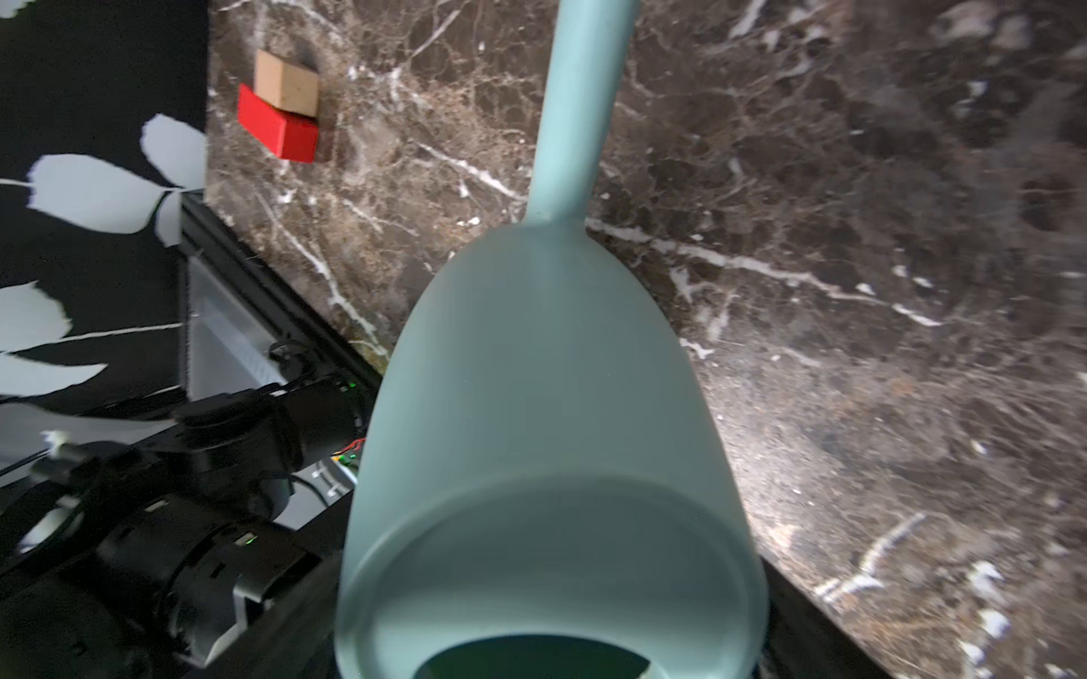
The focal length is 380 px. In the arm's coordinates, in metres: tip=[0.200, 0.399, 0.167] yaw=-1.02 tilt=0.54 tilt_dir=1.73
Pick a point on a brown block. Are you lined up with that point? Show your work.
Brown block: at (285, 83)
Spot straight below the gripper: (668, 378)
Gap right in the picture ~ -0.279 m
Gap up in the picture ~ 0.175 m
Picture right, in the arm's axes = (cos(yaw), sin(yaw)) = (cos(-1.02), sin(-1.02)) = (0.523, -0.852)
Picture up, in the arm's axes = (-sin(yaw), cos(yaw)) = (0.852, 0.523)
Move = gap right * picture right + gap up * picture up = -0.279 * (0.523, -0.852) + 0.175 * (0.852, 0.523) = (0.003, 0.329) m
New position = tip + move = (0.200, 0.399) + (0.003, 0.329) = (0.203, 0.728) m
Distance to move = sqrt(0.003**2 + 0.329**2) = 0.329 m
Lined up (within 0.02 m)? 0.329 >= 0.02, so no
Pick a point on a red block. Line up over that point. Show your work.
Red block: at (285, 130)
Spot straight below the gripper: (668, 378)
Gap right in the picture ~ -0.287 m
Gap up in the picture ~ 0.147 m
Picture right, in the arm's axes = (cos(yaw), sin(yaw)) = (cos(-1.02), sin(-1.02)) = (0.523, -0.852)
Picture up, in the arm's axes = (-sin(yaw), cos(yaw)) = (0.852, 0.523)
Move = gap right * picture right + gap up * picture up = -0.287 * (0.523, -0.852) + 0.147 * (0.852, 0.523) = (-0.025, 0.321) m
New position = tip + move = (0.200, 0.399) + (-0.025, 0.321) = (0.175, 0.720) m
Distance to move = sqrt((-0.025)**2 + 0.321**2) = 0.322 m
Lined up before moving (within 0.02 m)? 0.322 >= 0.02, so no
